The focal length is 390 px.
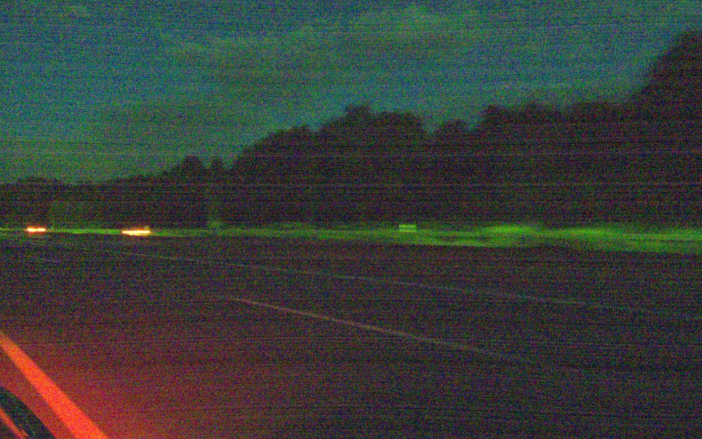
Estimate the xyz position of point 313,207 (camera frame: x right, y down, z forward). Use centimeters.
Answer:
(-655, -216, 6908)

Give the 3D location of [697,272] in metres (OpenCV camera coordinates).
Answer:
(6.06, 0.91, 7.18)

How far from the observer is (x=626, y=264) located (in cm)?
784

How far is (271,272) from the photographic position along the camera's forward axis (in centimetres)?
1156

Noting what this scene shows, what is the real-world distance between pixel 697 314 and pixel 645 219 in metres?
26.4

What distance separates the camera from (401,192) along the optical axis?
60298 millimetres

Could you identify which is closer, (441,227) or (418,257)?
(418,257)

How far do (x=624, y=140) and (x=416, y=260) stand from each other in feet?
136

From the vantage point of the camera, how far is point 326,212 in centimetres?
7731

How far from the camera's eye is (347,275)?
425 inches

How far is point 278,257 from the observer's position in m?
14.3

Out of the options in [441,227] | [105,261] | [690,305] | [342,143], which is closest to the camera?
[690,305]

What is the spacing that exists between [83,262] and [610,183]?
1448 inches

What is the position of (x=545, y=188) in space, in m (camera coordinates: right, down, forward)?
(14.72, -2.27, 30.55)

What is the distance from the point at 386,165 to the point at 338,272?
58.5m

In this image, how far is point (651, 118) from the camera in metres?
40.2

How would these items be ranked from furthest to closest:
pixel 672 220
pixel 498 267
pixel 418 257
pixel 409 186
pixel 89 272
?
pixel 409 186 → pixel 672 220 → pixel 89 272 → pixel 418 257 → pixel 498 267

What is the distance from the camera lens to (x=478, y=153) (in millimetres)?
57140

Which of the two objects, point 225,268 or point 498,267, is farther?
point 225,268

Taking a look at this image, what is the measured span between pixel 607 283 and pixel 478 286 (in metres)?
2.41

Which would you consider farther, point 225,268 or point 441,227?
point 441,227

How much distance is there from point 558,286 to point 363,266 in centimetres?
516

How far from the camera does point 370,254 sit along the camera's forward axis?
11.8 metres
